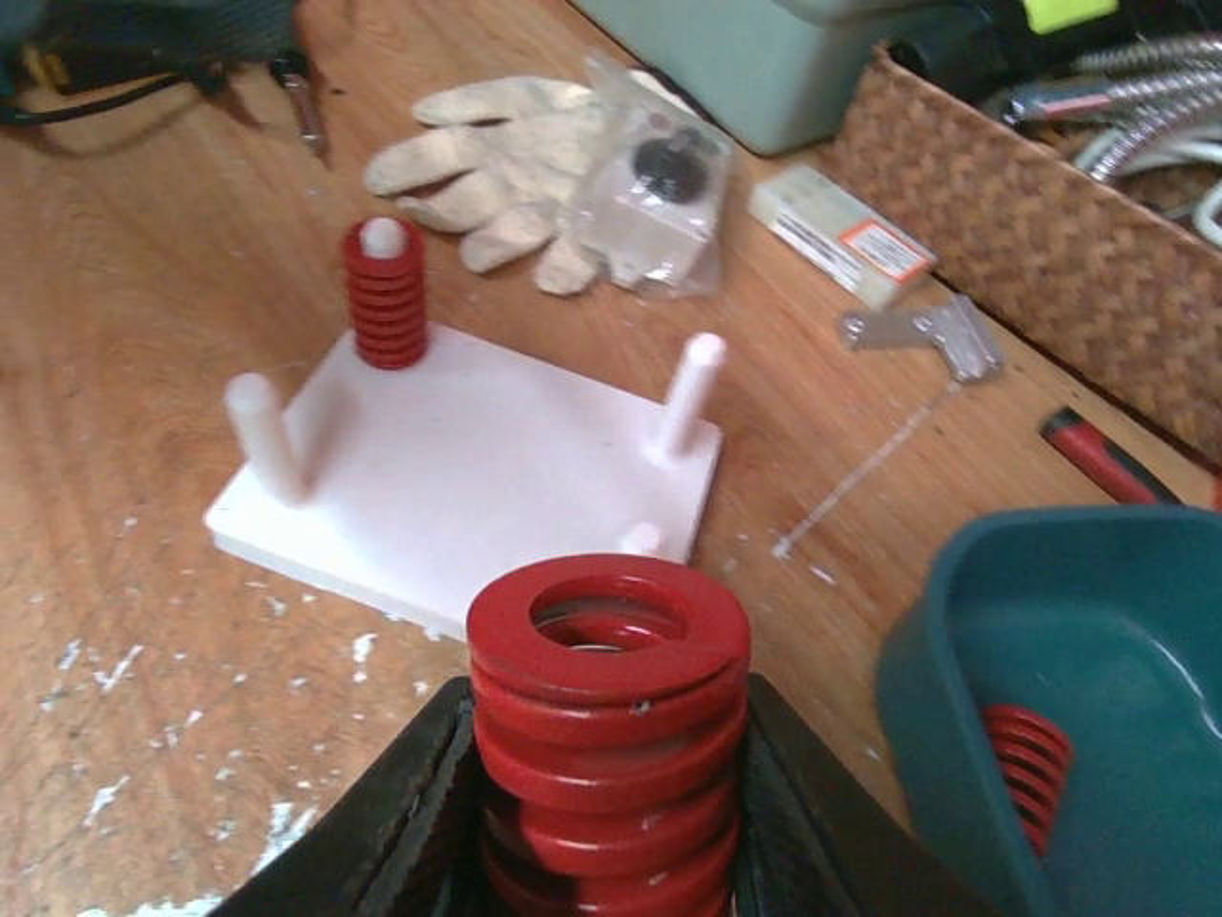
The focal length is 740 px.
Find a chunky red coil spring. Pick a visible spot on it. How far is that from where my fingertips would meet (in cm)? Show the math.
Where the fingertips would meet: at (611, 710), depth ≈ 9.6 cm
Chunky red coil spring: at (388, 304), depth ≈ 26.9 cm
Ahead = object depth - fingertip depth = 26.9 - 9.6 = 17.3 cm
Right of the fingertips ≈ -7.9 cm
Down from the fingertips ≈ -8.7 cm
Distance = √(ahead² + right² + down²) = √(17.3² + (-7.9)² + (-8.7)²) = 20.9 cm
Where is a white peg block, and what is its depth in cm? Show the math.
Pixel: (252, 402)
Edges: (240, 448), (286, 433)
Size in pixels = √((286 - 240)² + (448 - 433)²) = 48 px
Physical size ≈ 1.4 cm
Depth = focal length · physical size / size in pixels = 740 · 1.4 / 48 = 21.6 cm
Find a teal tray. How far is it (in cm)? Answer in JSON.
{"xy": [1079, 616], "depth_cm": 29.4}
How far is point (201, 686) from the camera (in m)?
0.231
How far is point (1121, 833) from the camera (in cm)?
25.2
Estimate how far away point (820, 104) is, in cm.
42.7
